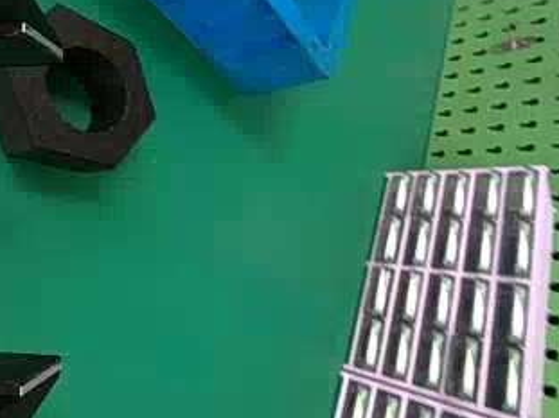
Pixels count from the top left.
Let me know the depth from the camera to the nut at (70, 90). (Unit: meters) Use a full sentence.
The nut at (70, 90) lies at roughly 0.262 meters from the camera.
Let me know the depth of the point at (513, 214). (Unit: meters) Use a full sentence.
The point at (513, 214) lies at roughly 0.535 meters from the camera.
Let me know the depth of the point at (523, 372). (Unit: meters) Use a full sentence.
The point at (523, 372) lies at roughly 0.458 meters from the camera.
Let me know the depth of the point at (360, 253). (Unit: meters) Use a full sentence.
The point at (360, 253) lies at roughly 0.610 meters from the camera.
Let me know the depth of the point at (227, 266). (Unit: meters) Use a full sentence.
The point at (227, 266) lies at roughly 0.388 meters from the camera.
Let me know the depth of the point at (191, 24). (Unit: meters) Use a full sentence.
The point at (191, 24) lies at roughly 0.310 meters from the camera.
